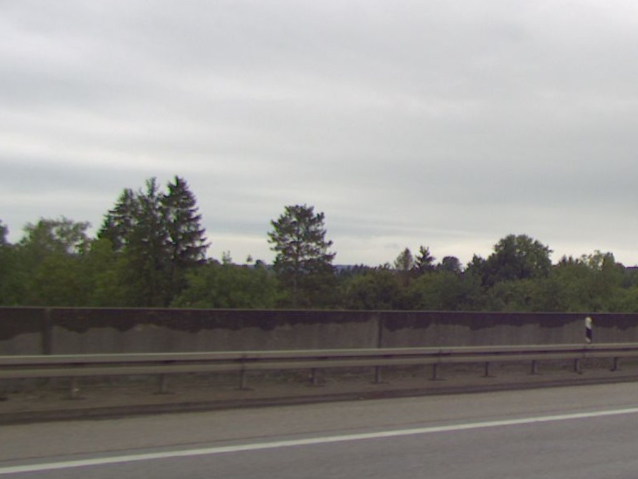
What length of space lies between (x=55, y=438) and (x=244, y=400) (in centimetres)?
414

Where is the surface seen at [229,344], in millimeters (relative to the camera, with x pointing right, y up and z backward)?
(-1517, -1787, -15898)

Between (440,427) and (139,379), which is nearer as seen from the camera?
(440,427)

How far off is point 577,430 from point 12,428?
6883mm

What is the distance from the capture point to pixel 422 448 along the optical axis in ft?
29.8

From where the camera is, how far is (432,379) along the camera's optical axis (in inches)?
650

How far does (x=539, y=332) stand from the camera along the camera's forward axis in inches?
761

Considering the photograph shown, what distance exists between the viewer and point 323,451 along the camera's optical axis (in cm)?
904

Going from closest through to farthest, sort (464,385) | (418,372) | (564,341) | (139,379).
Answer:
(139,379) < (464,385) < (418,372) < (564,341)

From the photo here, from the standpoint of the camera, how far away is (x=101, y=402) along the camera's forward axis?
43.6ft

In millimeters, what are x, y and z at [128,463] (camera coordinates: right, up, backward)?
(-1762, -2056, -8666)

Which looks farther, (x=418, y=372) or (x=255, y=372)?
(x=418, y=372)

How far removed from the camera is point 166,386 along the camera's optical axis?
571 inches

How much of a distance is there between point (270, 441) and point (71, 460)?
2042mm

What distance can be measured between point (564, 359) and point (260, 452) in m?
12.4

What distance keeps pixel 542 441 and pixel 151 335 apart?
7.89 meters

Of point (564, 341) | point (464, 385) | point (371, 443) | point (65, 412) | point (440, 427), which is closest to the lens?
point (371, 443)

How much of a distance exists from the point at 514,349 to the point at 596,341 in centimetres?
242

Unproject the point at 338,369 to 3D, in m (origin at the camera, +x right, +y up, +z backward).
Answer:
(0.41, -2.40, -16.87)

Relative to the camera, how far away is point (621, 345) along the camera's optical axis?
18997 millimetres

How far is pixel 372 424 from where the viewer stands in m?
11.0

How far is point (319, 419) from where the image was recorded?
11749 millimetres
